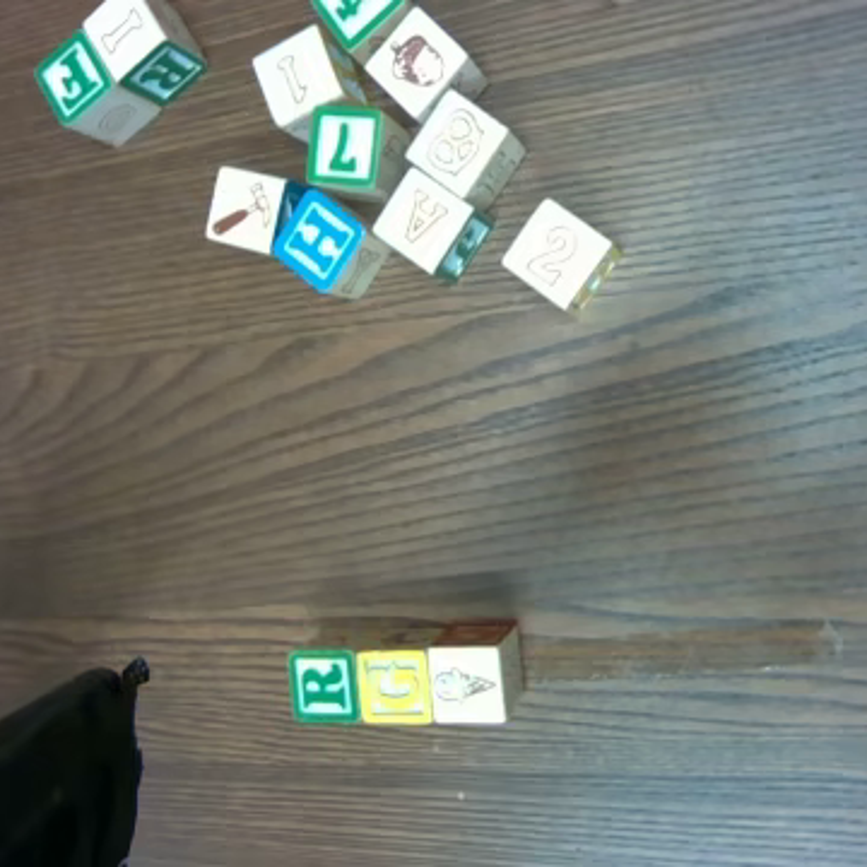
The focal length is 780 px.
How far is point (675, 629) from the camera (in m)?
0.312
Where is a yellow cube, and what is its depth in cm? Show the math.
Pixel: (393, 670)
Endpoints: (394, 651), (394, 723)
Apparent size = 723 - 651 = 72 px
Actual size ~ 2.9 cm
Distance from the camera = focal length * actual size / apparent size = 780 * 2.9 / 72 = 31.4 cm
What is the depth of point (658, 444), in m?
0.309
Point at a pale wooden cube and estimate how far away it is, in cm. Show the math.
Pixel: (564, 256)
Endpoints: (539, 289), (585, 224)
Apparent size = sqrt((585 - 539)**2 + (289 - 224)**2) = 80 px
Actual size ~ 2.8 cm
Distance from the camera = focal length * actual size / apparent size = 780 * 2.8 / 80 = 27.3 cm
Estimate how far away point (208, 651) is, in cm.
36.3
